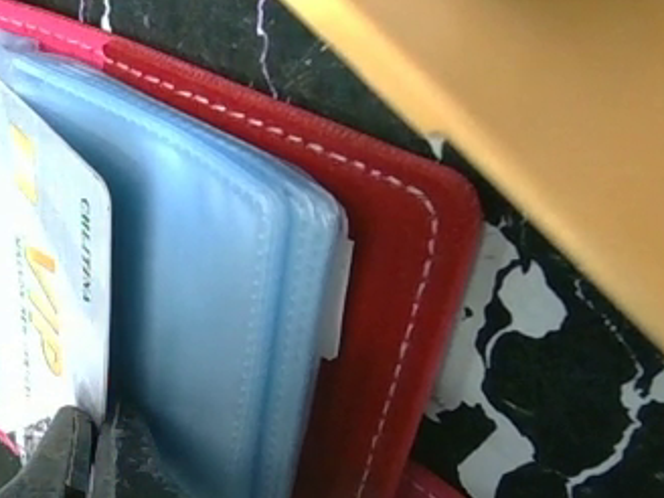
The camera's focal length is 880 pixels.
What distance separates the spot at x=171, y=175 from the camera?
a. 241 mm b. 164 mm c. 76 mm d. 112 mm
d
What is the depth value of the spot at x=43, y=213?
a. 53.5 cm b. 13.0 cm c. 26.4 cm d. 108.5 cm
b
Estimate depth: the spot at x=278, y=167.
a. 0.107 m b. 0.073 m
a
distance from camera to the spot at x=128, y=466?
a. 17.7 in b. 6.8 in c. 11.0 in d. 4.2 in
d
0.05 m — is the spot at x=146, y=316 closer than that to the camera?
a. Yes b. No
b
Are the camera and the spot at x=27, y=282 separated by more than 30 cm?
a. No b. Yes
a
